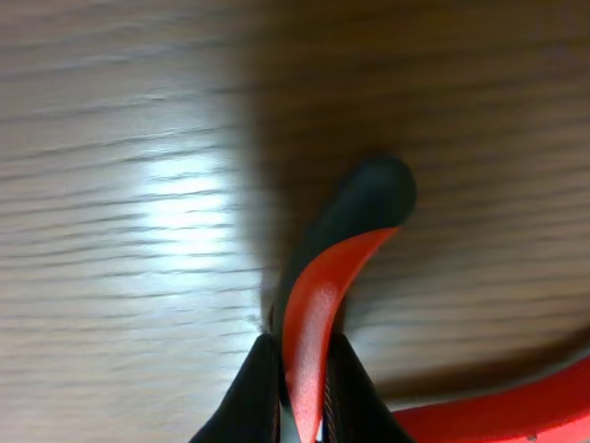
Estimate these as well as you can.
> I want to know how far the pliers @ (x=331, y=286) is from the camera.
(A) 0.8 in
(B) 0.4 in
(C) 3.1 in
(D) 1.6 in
(C) 3.1 in
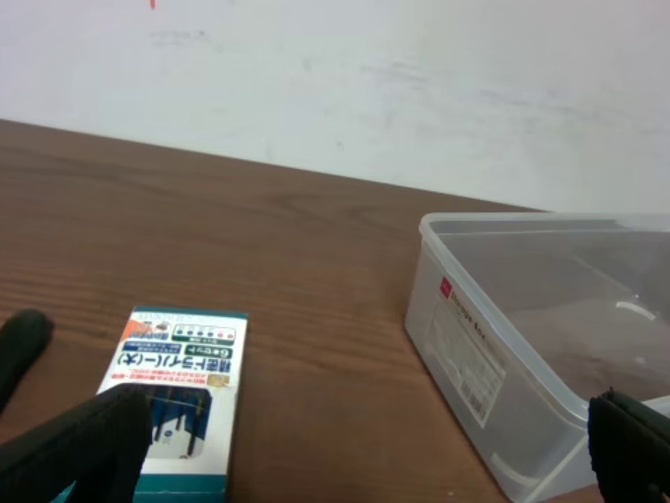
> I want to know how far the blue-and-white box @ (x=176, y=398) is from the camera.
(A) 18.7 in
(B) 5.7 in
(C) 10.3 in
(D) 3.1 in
(C) 10.3 in
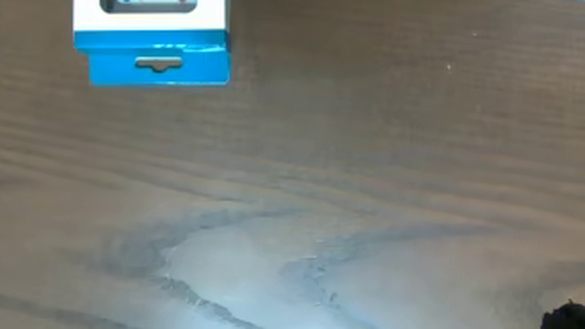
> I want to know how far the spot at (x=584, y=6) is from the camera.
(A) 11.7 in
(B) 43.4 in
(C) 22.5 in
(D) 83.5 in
(A) 11.7 in
